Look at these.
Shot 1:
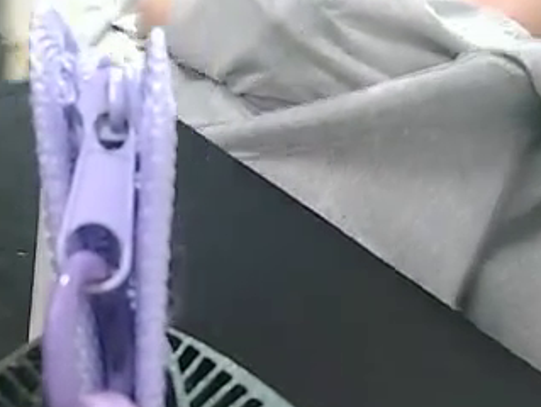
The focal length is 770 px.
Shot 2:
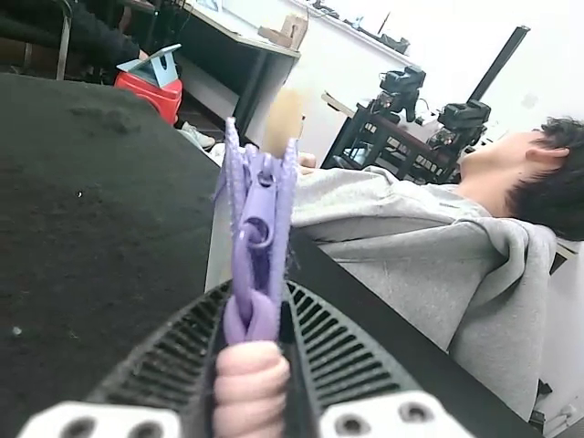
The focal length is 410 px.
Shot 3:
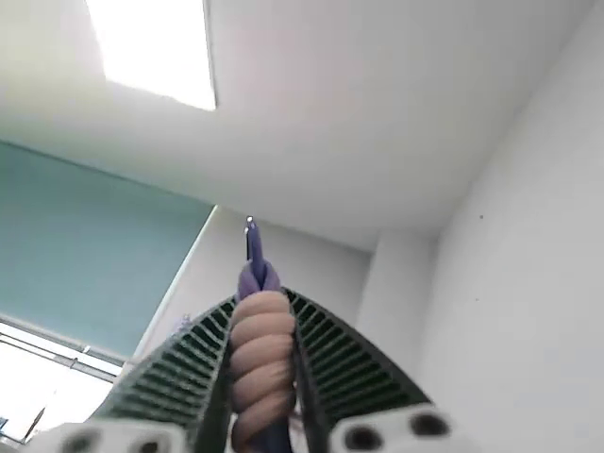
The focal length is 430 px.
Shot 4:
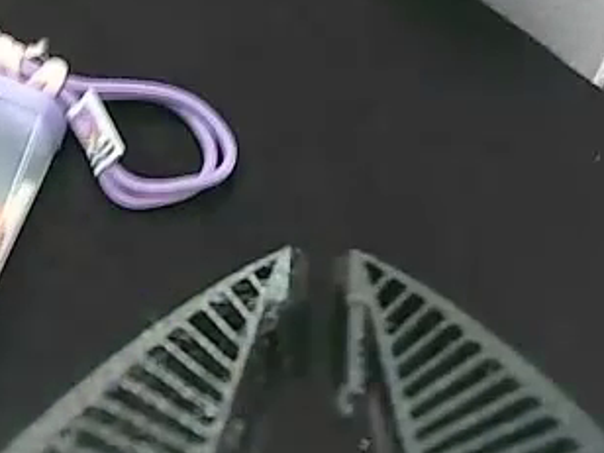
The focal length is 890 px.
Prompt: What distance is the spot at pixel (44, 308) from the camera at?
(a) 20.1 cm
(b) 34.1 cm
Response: (b)

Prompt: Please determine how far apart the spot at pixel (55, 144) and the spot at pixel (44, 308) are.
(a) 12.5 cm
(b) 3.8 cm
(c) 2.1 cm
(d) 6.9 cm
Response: (d)

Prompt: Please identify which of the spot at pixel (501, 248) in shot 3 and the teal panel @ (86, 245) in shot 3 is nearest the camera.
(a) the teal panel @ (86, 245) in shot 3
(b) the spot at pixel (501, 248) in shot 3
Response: (b)

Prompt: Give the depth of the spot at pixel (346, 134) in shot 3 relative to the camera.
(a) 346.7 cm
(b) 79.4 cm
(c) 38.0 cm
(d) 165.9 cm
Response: (d)

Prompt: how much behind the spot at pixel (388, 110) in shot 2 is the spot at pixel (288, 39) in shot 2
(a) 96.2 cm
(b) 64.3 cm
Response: (a)

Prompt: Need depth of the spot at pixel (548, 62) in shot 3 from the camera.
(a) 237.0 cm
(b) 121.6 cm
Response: (b)

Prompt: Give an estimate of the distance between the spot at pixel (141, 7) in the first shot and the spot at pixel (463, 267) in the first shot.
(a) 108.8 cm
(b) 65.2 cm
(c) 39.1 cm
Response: (c)

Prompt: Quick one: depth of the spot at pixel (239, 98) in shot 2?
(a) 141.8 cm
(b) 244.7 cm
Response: (b)

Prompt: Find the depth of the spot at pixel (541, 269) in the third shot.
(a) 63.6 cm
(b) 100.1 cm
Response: (b)

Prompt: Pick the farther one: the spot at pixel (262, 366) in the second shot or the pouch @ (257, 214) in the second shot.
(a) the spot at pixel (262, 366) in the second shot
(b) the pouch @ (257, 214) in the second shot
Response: (b)

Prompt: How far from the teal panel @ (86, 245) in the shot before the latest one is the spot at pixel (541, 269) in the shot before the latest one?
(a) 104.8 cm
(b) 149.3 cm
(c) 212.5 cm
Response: (c)

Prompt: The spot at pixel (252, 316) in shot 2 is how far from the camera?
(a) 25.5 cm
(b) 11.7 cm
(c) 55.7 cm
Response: (b)

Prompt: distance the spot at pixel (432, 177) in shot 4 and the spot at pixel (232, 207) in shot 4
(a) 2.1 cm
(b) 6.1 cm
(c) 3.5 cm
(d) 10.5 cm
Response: (d)

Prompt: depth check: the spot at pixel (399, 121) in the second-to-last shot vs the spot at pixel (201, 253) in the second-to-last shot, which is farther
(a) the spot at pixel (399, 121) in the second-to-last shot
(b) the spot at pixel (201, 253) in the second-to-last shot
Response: (b)

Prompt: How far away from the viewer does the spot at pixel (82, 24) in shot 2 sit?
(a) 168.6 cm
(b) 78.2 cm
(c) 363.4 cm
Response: (a)

